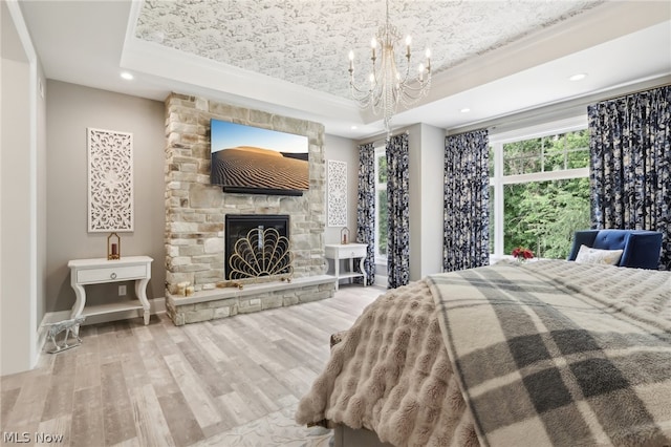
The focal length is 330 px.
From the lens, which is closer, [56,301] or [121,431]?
[121,431]

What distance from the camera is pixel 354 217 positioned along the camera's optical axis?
233 inches

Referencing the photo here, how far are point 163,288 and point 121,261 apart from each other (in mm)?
775

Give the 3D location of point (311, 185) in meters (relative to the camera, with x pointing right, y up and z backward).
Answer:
(-0.34, 0.56, -4.81)

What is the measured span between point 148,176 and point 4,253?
5.44ft

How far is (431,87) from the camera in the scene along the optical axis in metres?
3.94

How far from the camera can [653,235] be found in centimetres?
287

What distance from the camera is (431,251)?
4875mm

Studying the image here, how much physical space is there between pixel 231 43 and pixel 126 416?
10.1ft

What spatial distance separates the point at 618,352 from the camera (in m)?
0.80

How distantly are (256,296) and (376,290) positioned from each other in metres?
2.04

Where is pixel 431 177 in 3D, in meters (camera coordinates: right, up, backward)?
(1.42, 0.68, -4.88)

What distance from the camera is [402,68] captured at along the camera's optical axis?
3.68m

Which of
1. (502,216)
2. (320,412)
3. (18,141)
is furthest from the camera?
(502,216)

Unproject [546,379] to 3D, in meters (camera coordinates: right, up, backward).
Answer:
(0.52, -0.38, -0.81)

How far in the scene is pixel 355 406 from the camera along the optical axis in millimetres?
1282

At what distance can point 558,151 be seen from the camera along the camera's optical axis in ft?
13.3

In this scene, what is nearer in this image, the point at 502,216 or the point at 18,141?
the point at 18,141

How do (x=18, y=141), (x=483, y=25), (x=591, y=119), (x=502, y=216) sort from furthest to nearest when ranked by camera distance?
(x=502, y=216)
(x=591, y=119)
(x=483, y=25)
(x=18, y=141)

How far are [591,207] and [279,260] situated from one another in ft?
12.2

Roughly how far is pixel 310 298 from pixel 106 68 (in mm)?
3334

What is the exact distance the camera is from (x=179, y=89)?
11.7ft

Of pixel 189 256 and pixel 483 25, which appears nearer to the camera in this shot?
pixel 483 25
